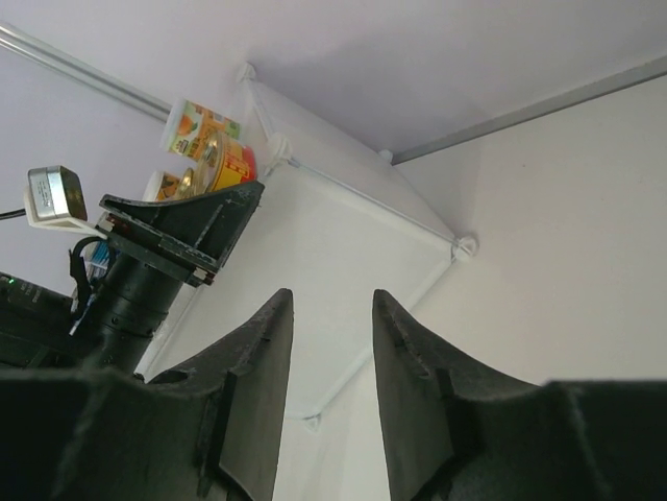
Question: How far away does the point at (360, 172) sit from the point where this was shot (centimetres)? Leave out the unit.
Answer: 54.8

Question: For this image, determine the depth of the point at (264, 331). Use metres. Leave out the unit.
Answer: 0.102

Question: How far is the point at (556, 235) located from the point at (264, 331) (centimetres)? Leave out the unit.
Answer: 46.6

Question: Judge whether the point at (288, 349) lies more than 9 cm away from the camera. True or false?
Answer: True

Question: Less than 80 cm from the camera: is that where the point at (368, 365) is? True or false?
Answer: True

